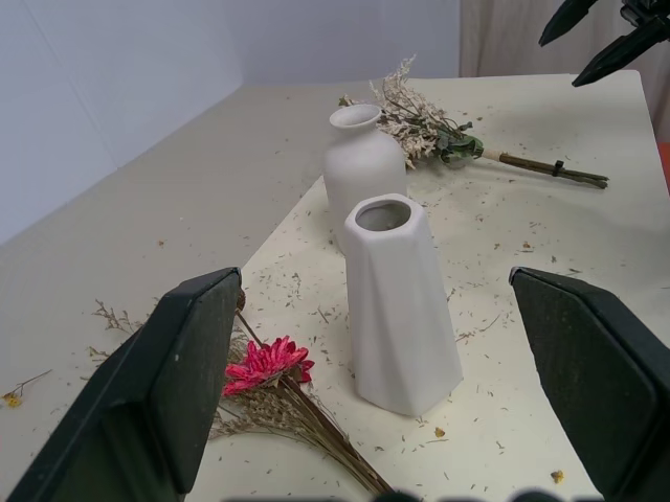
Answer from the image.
### What's the depth of point x=627, y=204 in this frame?
Maybe 0.394 m.

### Tell me the distance from the viewpoint to the tapered vase at x=398, y=304.
Estimated at 0.223 m.

### If I'm looking through this camera, how far away is point x=381, y=286?
Approximately 0.216 m.

### When you look at this photo, can you tell me which of the two, point x=147, y=242 or point x=287, y=484, is positioned farther away from the camera that took it?
I'd go with point x=147, y=242.

### From the camera's point of view, is point x=124, y=233 or point x=349, y=348 farther away?
Point x=124, y=233 is further.

### Please estimate how far point x=349, y=348 lies from the tapered vase at x=398, y=304.
0.107 m

### Estimate the distance that separates point x=442, y=332 and point x=381, y=286.
Looks like 0.055 m.

### camera to point x=442, y=332 distance pls
Around 0.243 m.

